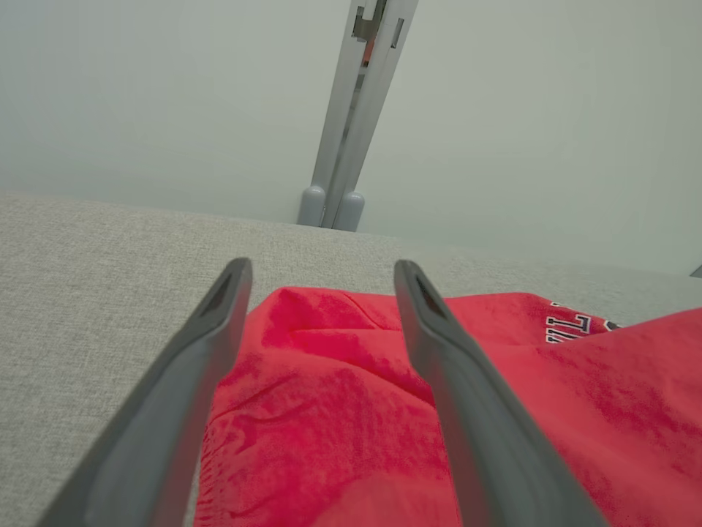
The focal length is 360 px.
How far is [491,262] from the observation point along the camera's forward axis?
1.134 ft

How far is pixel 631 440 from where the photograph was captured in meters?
0.154

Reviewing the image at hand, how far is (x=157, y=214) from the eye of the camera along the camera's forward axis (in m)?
0.268

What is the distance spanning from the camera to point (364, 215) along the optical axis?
25.72 inches

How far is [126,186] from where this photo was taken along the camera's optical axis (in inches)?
20.95

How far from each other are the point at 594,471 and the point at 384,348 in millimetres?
87

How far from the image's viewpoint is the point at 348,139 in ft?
1.797

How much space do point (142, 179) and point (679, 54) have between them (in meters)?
0.824

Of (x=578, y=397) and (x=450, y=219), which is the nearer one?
(x=578, y=397)

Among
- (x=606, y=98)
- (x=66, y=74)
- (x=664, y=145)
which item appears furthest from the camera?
(x=664, y=145)

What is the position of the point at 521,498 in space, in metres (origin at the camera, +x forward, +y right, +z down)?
(0.055, 0.025, 0.034)

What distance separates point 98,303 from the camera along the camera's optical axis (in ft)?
0.608

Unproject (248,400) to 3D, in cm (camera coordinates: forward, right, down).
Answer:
(13.7, -4.0, 5.3)

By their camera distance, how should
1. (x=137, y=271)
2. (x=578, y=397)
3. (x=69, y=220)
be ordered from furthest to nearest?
1. (x=69, y=220)
2. (x=137, y=271)
3. (x=578, y=397)

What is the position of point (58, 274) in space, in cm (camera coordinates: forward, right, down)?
(19.3, -17.5, 0.7)

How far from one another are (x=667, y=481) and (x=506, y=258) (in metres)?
0.240

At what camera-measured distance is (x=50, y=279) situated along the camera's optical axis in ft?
0.616

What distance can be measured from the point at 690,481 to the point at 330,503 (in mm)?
131

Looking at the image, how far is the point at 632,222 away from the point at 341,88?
0.657m

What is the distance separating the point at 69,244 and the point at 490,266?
0.334 m

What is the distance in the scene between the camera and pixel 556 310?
0.242m

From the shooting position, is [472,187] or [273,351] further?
[472,187]

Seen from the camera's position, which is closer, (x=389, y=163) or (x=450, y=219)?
(x=389, y=163)
